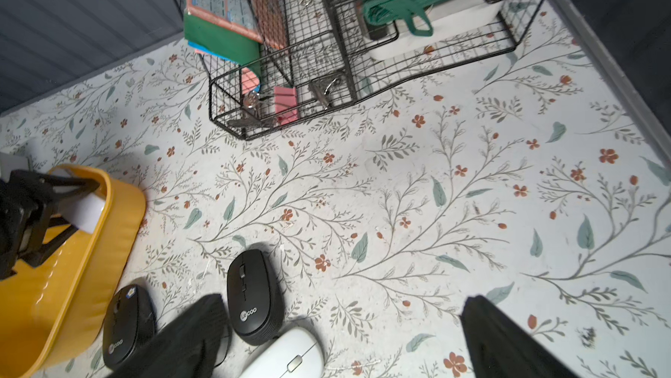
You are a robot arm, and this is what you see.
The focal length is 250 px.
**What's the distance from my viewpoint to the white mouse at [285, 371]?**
26.2 centimetres

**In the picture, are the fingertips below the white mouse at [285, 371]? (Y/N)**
N

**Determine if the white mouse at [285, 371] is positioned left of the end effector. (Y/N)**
Y

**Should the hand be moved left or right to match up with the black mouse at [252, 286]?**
Left

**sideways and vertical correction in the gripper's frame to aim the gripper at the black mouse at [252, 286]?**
Left: 11.4 centimetres, down: 16.9 centimetres

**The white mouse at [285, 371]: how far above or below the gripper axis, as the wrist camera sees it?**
Down: 20.9 centimetres

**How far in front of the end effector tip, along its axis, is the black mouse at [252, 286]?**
14.6 centimetres

